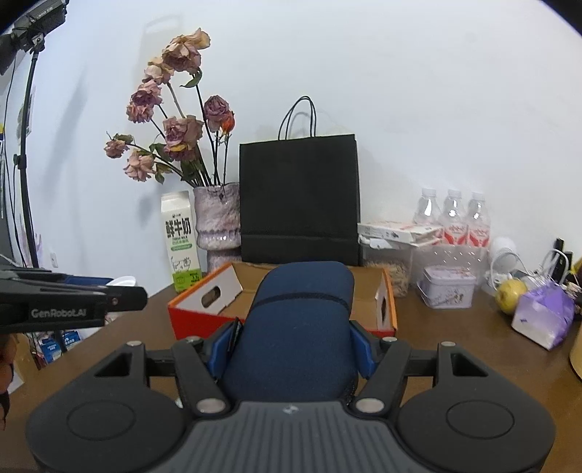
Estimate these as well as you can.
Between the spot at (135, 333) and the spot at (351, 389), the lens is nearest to the spot at (351, 389).
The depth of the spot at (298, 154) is 20 inches.
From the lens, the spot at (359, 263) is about 21 inches away.
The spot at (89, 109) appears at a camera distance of 29 inches.
